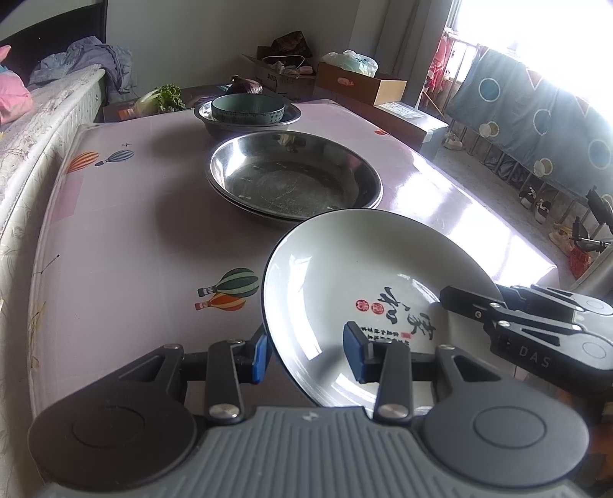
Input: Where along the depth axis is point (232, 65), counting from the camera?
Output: 1554 mm, roughly.
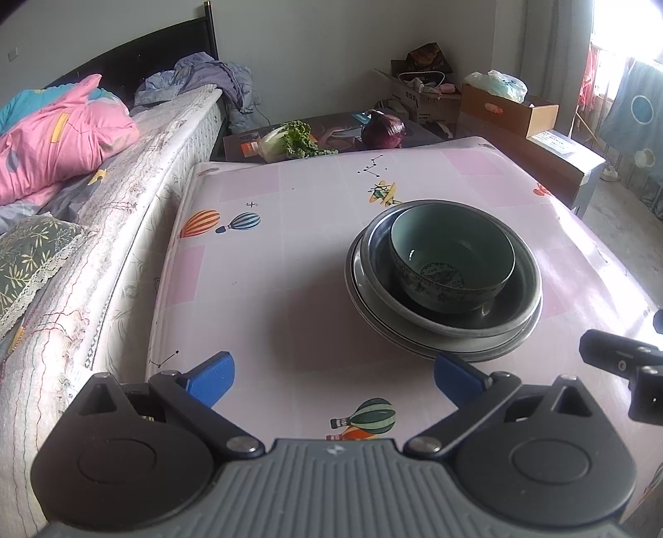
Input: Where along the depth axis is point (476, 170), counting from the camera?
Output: 492 mm, roughly.
